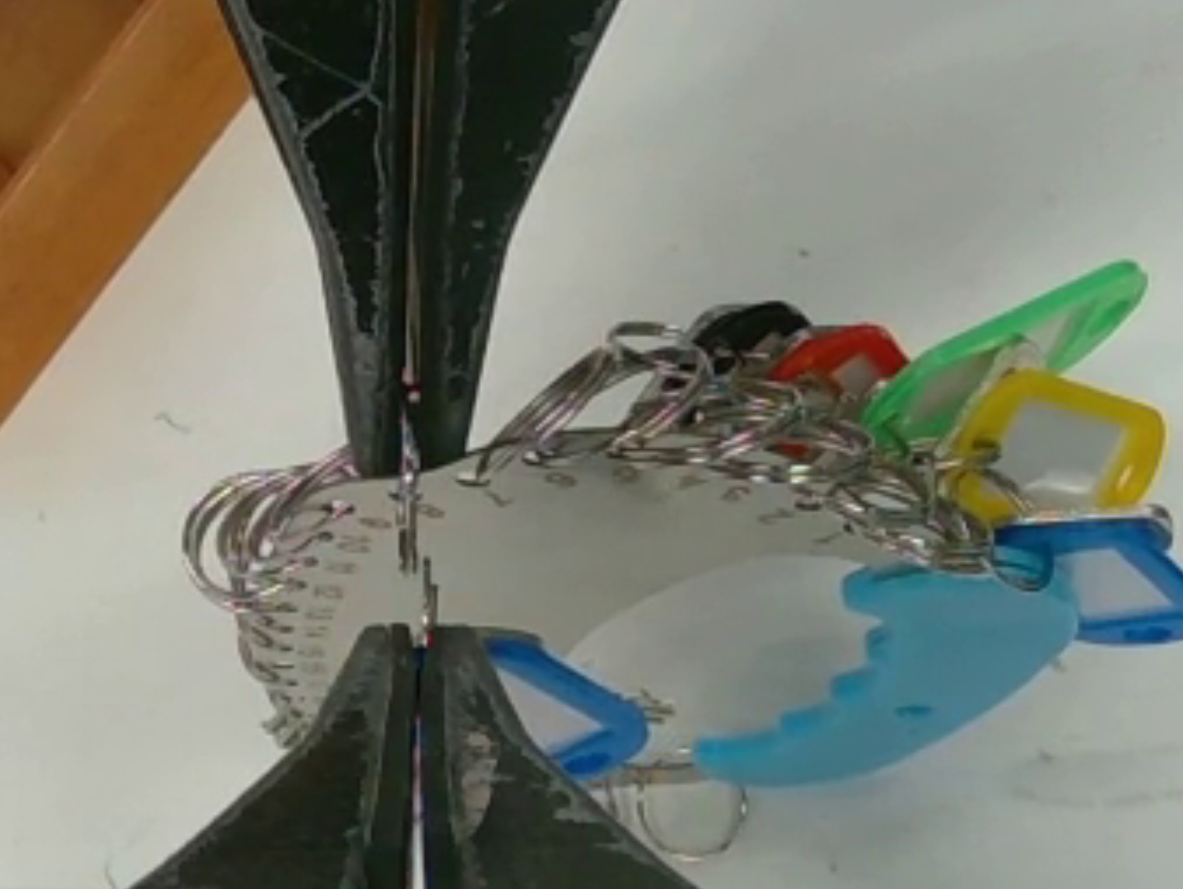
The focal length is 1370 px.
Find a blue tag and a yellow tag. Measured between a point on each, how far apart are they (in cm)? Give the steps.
Blue tag: pixel (1139, 600), depth ≈ 18.5 cm
Yellow tag: pixel (1076, 446), depth ≈ 17.7 cm
Gap in the image plane ≈ 2.4 cm
Depth gap = 18.5 - 17.7 = 0.8 cm
Distance = √(gap in the image plane² + depth gap²) = √(2.4² + 0.8²) = 2.5 cm
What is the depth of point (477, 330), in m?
0.145
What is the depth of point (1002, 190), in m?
0.298
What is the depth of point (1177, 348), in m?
0.266
